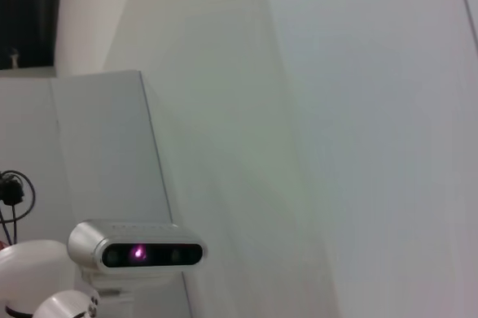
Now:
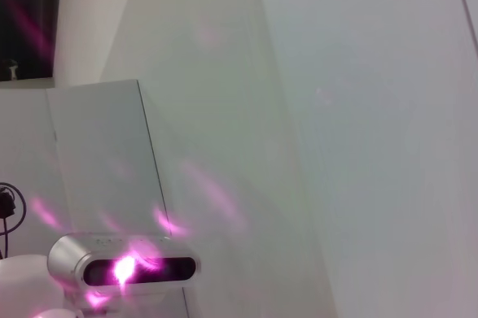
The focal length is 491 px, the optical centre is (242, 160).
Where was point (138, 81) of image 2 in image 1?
[140, 73]
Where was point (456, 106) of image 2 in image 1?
[453, 103]
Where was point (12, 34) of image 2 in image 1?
[13, 23]
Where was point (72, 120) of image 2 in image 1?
[75, 110]
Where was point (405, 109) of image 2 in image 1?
[404, 104]
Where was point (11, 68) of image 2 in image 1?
[12, 57]
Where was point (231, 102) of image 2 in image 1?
[234, 95]
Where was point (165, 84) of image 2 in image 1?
[168, 76]
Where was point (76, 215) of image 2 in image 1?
[79, 204]
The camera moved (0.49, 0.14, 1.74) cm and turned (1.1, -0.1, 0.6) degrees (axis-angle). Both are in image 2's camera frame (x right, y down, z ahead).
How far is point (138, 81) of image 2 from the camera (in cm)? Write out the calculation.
Same point in image 1: (140, 73)
Lens distortion: small
With the camera's turn undone = (140, 73) rotated by (-1.1, 0.1, -0.6) degrees = (140, 84)
Parallax in y = 84 - 81 = 3 px, too small to triangulate
Depth ≈ 150.7 cm
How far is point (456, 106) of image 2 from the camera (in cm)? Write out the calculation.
Same point in image 1: (453, 103)
Lens distortion: small
With the camera's turn undone = (453, 103) rotated by (-1.1, 0.1, -0.6) degrees = (453, 110)
Parallax in y = 110 - 106 = 4 px, too small to triangulate
Depth ≈ 49.1 cm
